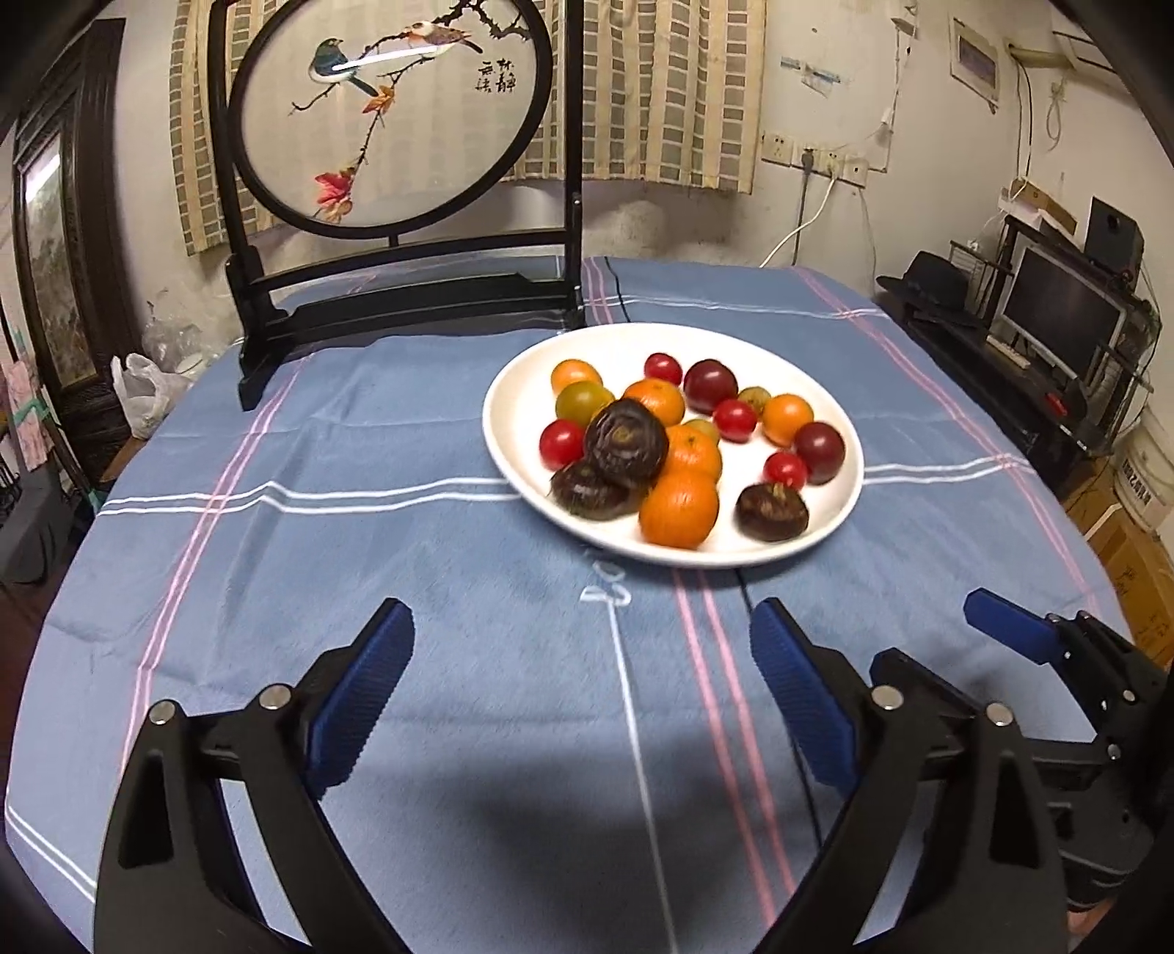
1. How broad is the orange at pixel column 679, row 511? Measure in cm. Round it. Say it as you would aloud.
Four centimetres
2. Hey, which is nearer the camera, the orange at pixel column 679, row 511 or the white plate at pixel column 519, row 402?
The orange
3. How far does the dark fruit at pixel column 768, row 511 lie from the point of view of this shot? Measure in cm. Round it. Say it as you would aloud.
Twenty-two centimetres
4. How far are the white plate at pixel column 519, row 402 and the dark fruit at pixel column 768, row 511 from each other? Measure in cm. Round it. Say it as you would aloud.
Eighteen centimetres
